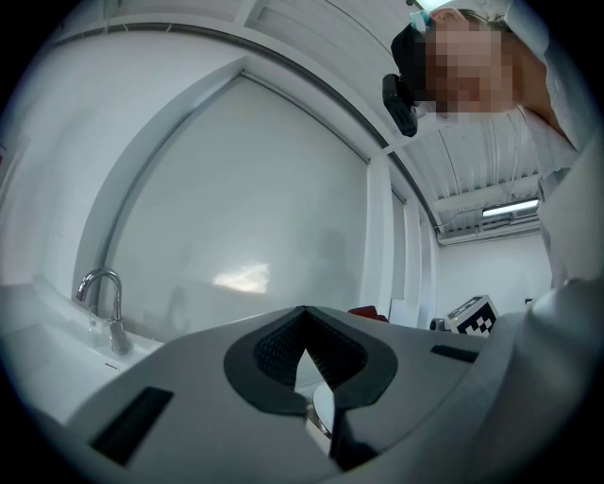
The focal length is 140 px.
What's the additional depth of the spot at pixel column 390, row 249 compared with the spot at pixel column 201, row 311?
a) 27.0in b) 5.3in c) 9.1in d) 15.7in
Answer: a)
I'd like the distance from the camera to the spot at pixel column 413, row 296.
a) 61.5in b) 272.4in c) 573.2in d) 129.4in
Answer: a)
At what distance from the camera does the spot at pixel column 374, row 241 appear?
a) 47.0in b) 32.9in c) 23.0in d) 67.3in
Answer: a)
